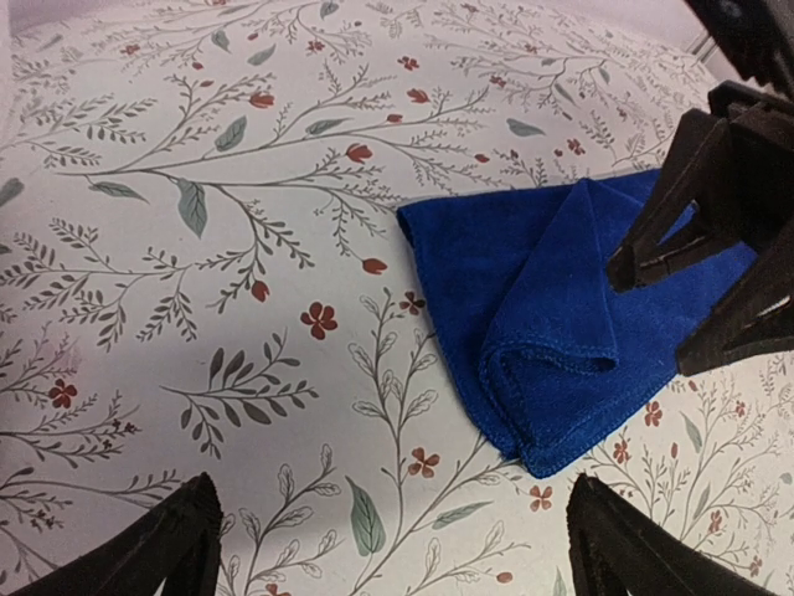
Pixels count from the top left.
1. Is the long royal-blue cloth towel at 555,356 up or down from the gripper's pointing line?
To aim directly at the long royal-blue cloth towel at 555,356, the end effector must shift, in its own frame, down.
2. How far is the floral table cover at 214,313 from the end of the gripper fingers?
From the end effector fingertips to the floral table cover at 214,313 it is 5 inches.
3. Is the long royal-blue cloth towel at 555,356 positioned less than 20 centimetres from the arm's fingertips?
Yep
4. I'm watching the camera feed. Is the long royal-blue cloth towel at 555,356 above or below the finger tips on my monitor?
The long royal-blue cloth towel at 555,356 appears above the finger tips in the image.
